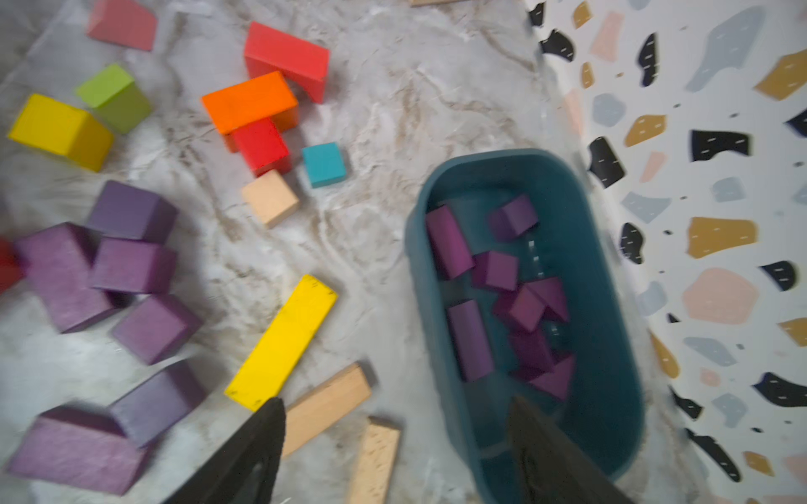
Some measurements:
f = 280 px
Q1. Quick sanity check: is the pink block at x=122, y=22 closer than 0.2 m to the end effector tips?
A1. Nope.

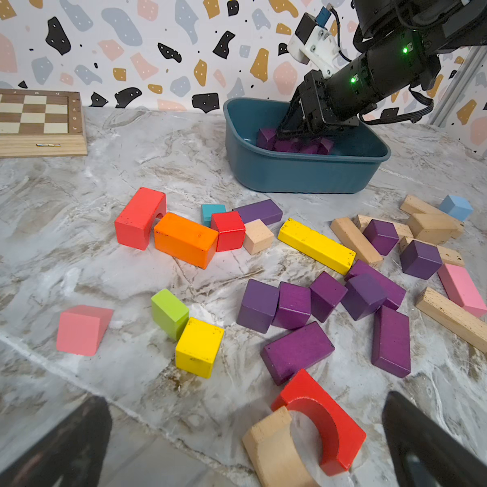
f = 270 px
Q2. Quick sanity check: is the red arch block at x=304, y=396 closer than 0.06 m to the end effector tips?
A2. Nope.

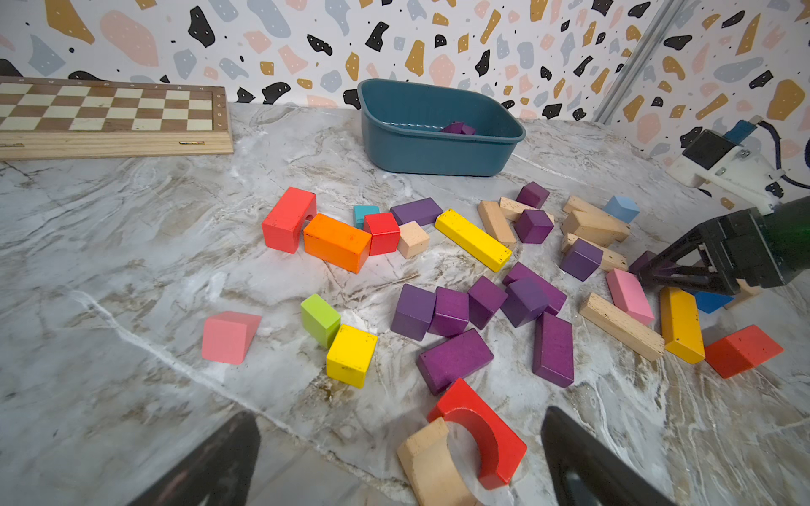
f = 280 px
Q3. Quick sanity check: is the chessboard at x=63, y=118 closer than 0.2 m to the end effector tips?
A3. Nope.

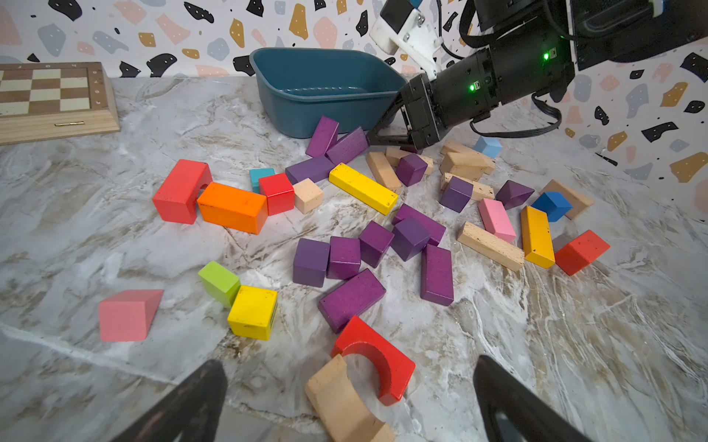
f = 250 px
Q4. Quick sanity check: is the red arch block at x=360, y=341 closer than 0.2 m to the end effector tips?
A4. Yep.

